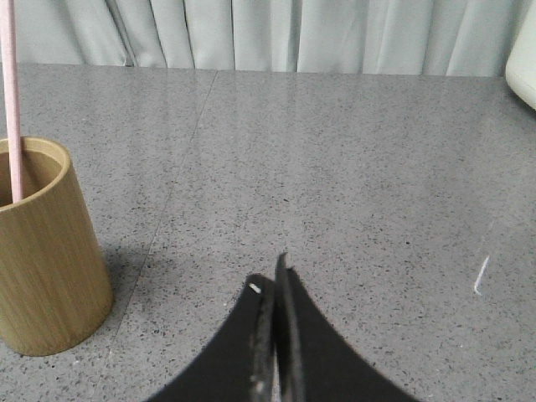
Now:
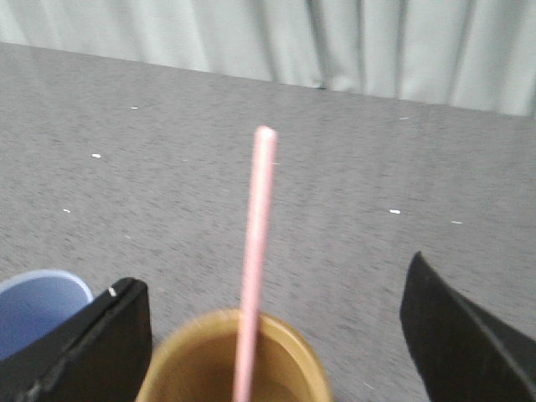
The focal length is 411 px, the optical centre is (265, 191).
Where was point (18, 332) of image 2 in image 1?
out of view
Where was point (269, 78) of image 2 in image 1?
[79, 62]
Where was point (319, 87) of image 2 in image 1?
[125, 65]
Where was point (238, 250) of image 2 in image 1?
hidden
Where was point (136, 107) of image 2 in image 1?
out of view
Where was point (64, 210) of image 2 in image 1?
out of view
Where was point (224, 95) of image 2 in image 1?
[34, 77]
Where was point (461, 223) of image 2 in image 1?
[237, 136]
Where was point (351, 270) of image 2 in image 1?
[149, 176]
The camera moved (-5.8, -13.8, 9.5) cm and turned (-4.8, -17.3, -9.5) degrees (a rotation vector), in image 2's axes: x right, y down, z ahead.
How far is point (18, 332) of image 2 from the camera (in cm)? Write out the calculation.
Match in image 1: out of view, so can't triangulate
Estimated depth ≈ 26.5 cm
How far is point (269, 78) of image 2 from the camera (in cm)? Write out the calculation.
Match in image 1: (79, 62)
Lens distortion: small
Corrected for the turn = (79, 62) rotated by (4.8, 17.3, 9.5) degrees = (235, 17)
Disparity in y = 17 - 78 = -61 px
Pixels from centre = 17 - 191 = -174 px
Depth = (focal length × move down - pixels from centre × move ahead) / disparity = (411 × (-13.8) - (-174) × 9.5) / (-61) = (-5671.8 - (-1653)) / (-61) = -4018.8 / (-61) = 65.9 cm
